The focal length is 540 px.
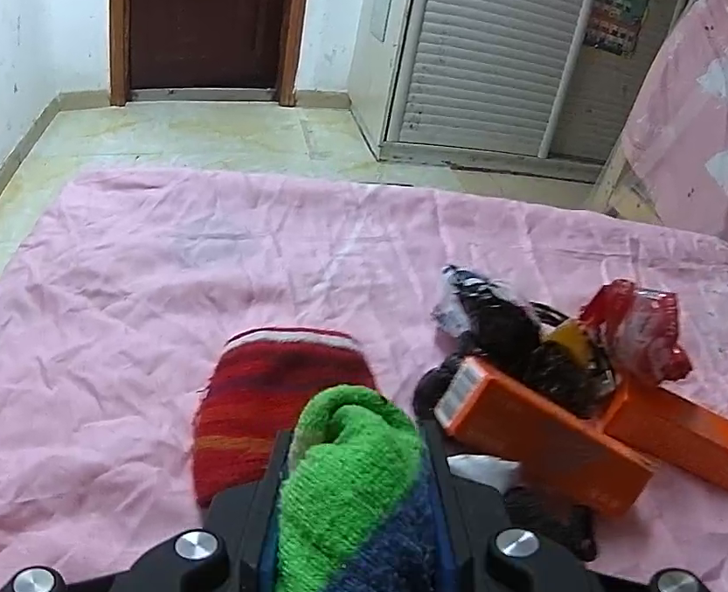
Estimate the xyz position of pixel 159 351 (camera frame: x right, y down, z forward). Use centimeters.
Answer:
(-9.2, 2.5, 23.0)

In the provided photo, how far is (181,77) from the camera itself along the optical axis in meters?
2.366

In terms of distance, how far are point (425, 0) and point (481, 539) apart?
2.021 meters

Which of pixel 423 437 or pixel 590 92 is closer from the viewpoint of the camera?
pixel 423 437

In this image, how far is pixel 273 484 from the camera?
0.302ft

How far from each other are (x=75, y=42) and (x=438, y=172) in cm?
179.0

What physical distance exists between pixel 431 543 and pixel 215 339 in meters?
0.179

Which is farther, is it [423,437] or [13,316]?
[13,316]

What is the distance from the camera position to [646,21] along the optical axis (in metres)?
1.965

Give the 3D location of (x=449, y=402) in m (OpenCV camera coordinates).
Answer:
(0.030, 0.037, 0.184)

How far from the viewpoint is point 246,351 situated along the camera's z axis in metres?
0.210

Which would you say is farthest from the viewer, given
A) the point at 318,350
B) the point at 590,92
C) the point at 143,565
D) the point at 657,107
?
the point at 590,92

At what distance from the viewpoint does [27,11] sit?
5.371 feet

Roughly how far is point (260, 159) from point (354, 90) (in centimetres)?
69.6

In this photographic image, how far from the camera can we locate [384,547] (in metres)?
0.078

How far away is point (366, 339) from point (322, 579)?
18.7 cm

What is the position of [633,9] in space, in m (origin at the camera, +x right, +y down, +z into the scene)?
(1.194, -1.278, 1.919)

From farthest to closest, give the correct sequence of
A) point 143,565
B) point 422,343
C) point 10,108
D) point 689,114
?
point 10,108 → point 689,114 → point 422,343 → point 143,565

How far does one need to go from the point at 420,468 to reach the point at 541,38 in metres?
2.234

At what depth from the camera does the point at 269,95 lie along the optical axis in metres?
2.502

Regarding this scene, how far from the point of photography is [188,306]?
0.255 meters

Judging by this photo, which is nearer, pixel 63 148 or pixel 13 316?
pixel 13 316

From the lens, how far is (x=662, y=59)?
1.480 metres
